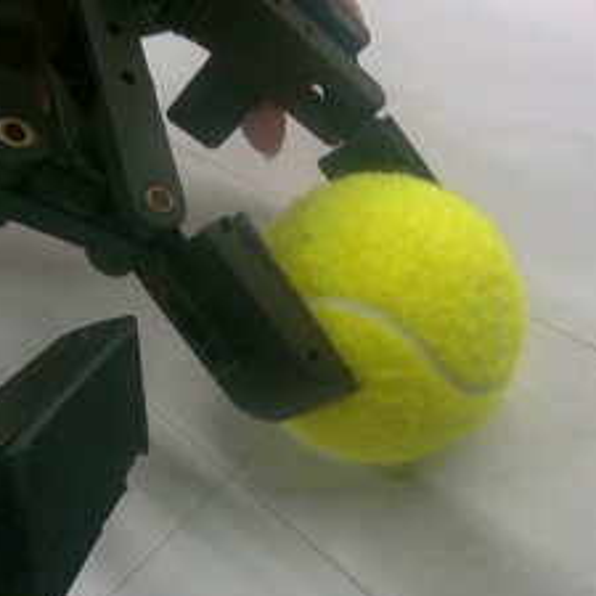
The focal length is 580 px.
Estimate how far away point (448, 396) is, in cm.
11.9
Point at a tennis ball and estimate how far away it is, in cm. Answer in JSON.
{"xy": [393, 258], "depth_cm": 11.3}
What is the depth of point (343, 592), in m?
0.130
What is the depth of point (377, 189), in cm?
11.4
